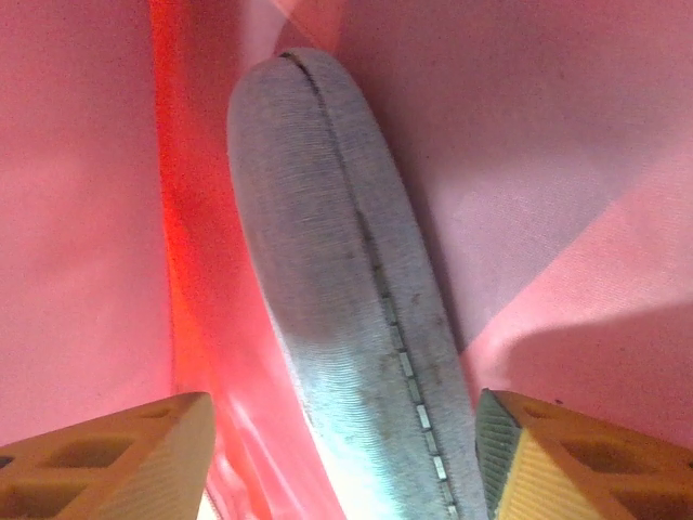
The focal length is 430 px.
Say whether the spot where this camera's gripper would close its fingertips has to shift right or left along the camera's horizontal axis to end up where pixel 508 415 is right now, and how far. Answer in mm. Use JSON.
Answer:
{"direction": "right", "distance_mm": 29}

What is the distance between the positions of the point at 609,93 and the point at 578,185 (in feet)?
0.046

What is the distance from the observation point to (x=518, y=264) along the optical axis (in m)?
0.082

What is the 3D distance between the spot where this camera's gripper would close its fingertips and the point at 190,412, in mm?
33

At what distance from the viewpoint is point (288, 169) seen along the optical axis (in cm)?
9.1

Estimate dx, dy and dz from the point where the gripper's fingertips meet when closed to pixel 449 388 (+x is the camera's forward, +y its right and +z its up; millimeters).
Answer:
(3, 23, 4)

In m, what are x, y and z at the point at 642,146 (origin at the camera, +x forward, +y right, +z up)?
(0.060, 0.043, 0.016)

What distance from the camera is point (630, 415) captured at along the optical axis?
73 mm

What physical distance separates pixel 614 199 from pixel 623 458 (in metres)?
0.041

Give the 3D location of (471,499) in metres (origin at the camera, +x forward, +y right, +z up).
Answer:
(0.098, 0.030, -0.056)

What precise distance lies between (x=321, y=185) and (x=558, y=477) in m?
0.066

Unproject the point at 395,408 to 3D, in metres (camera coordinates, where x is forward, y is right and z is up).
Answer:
(0.093, 0.011, -0.033)

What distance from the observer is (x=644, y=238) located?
64 millimetres

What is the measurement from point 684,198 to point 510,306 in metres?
0.036

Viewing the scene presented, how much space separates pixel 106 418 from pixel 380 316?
0.054 meters

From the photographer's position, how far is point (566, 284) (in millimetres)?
75

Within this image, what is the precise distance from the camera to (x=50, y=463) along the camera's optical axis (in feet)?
0.211

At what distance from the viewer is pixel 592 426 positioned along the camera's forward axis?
2.90 inches

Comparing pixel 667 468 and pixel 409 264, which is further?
pixel 409 264

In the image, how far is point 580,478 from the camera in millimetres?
59

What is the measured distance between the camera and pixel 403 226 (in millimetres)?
97

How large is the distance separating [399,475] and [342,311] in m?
0.041

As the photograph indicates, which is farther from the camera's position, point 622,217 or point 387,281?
point 387,281
